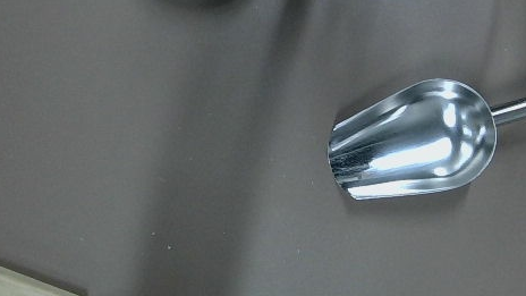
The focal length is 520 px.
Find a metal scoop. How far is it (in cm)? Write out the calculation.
Pixel: (412, 142)
Edge pixels: (458, 82), (470, 183)
Apparent size = √((470 − 458)² + (183 − 82)²) = 102 px
Physical size ≈ 8.9 cm
Distance = focal length × physical size / apparent size = 520 × 8.9 / 102 = 45.4 cm
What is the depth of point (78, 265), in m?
0.474
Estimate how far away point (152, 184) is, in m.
0.483
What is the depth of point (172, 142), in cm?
48.7
